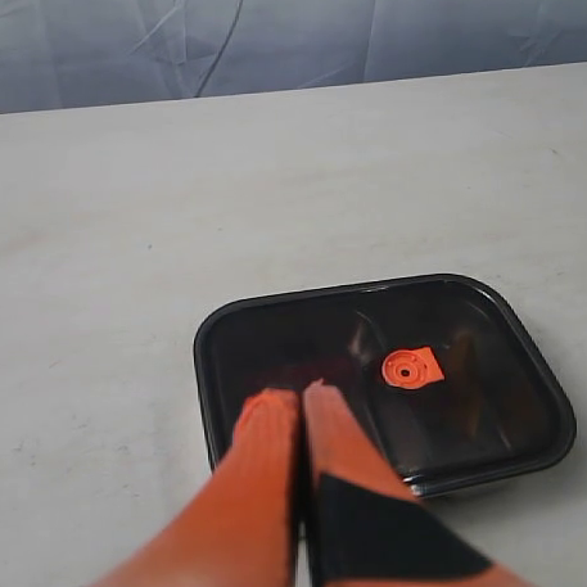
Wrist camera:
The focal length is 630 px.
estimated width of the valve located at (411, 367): 0.04 metres
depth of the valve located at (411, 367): 0.41 metres
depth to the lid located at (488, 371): 0.45 metres
